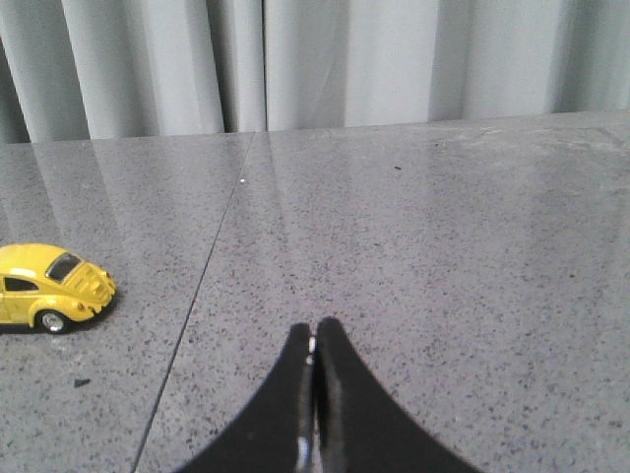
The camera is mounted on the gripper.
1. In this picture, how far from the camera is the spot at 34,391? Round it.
24 cm
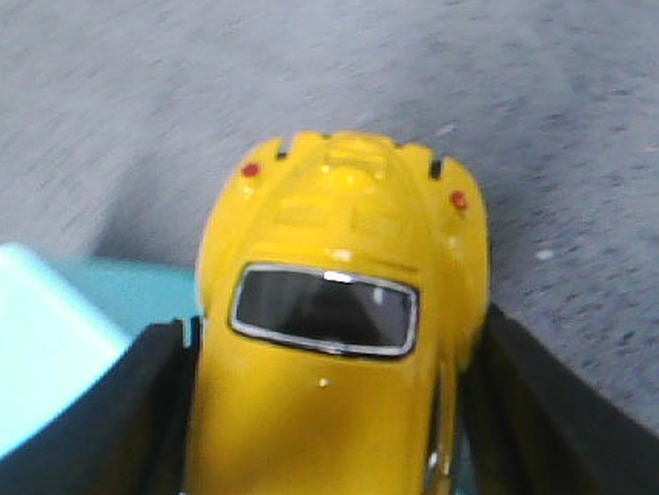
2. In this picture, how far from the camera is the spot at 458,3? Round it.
29 cm
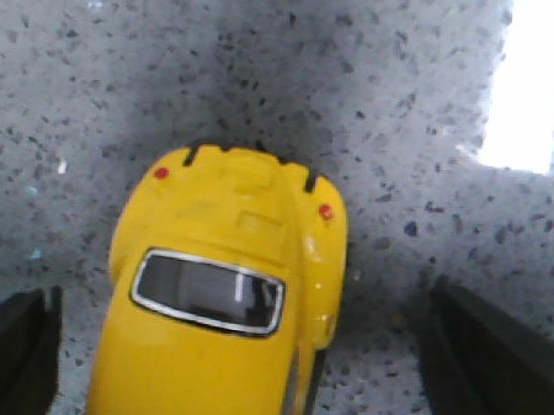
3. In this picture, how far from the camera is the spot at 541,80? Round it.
12 cm
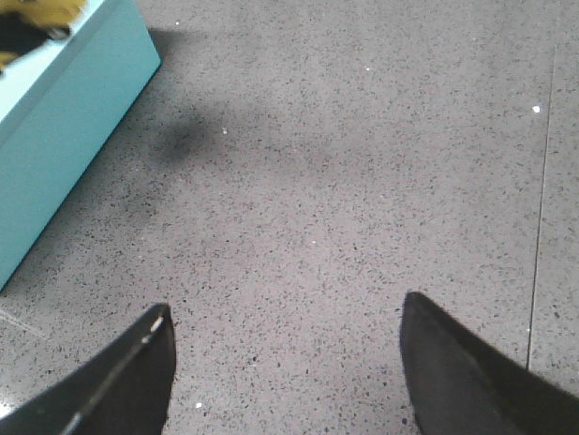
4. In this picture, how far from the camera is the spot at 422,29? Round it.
45 cm
